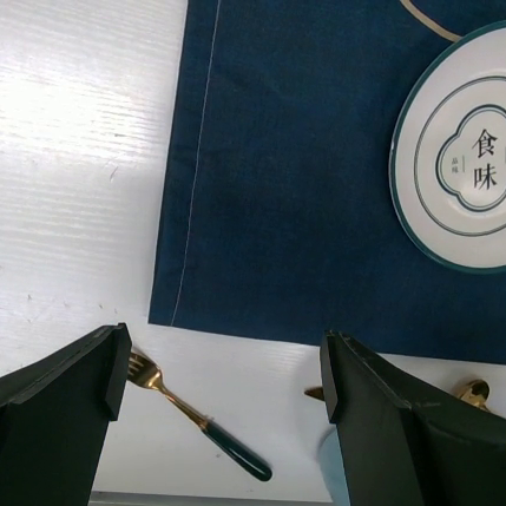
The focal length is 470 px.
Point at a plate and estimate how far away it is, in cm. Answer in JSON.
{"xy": [504, 136], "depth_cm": 34.9}
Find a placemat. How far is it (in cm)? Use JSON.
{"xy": [283, 244], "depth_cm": 35.2}
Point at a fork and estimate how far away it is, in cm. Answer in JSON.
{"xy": [144, 374], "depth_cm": 37.1}
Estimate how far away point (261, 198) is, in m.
0.339
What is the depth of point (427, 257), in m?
0.373
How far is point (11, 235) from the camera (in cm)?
32.5
